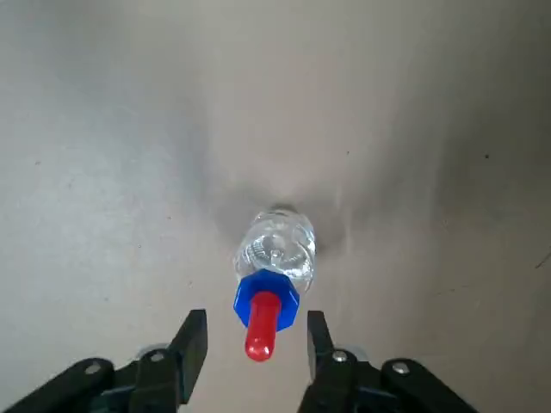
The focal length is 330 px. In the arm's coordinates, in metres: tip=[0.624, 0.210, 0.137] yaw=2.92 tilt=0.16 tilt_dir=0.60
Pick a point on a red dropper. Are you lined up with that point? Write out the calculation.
Red dropper: pixel (264, 303)
Going straight down, the gripper lands at: (258, 324)
Offset right in the picture ≈ 0.000 m
Offset up in the picture ≈ 0.003 m
Picture right, in the arm's axes = (cos(yaw), sin(yaw)) = (cos(2.92), sin(2.92)) = (-0.976, 0.220)
Picture up, in the arm's axes = (-sin(yaw), cos(yaw)) = (-0.220, -0.976)
Move = offset right × picture right + offset up × picture up = 0.000 × (-0.976, 0.220) + 0.003 × (-0.220, -0.976) = (-0.001, -0.003) m
Target = tip + move = (0.624, 0.210) + (-0.001, -0.003) = (0.623, 0.207) m
Distance to move = √((-0.001)² + (-0.003)²) = 0.003 m
Lined up (within 0.02 m)? 0.003 < 0.02, so yes
